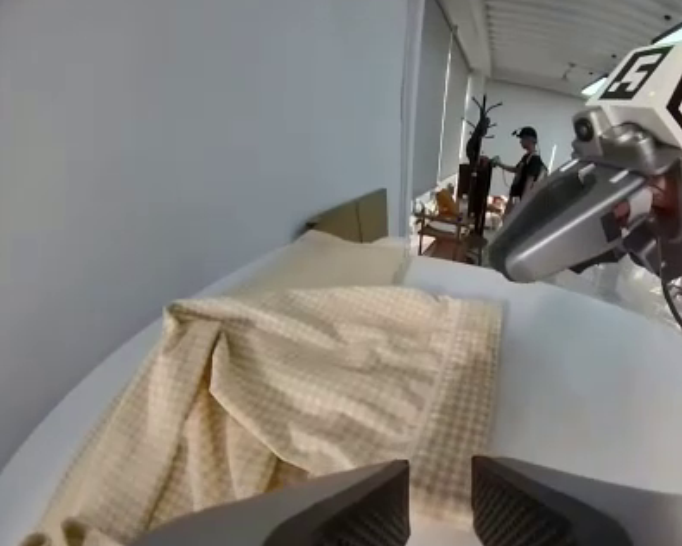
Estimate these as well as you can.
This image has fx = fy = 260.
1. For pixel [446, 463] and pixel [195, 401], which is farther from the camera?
Pixel [195, 401].
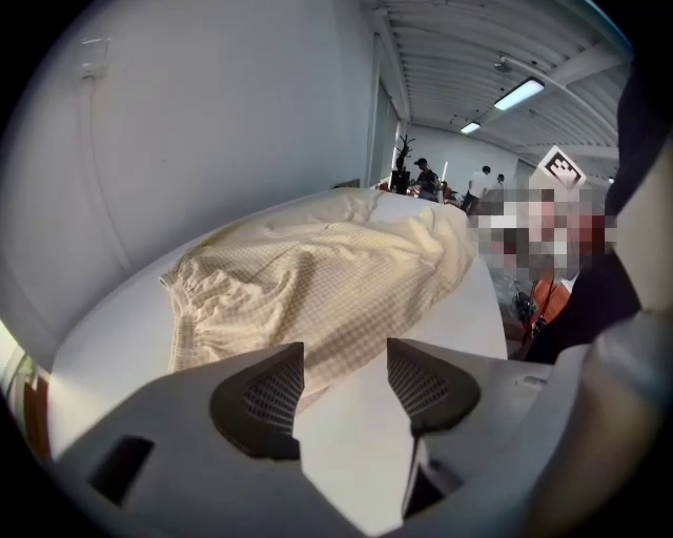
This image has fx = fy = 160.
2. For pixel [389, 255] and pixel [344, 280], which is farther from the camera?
Pixel [389, 255].
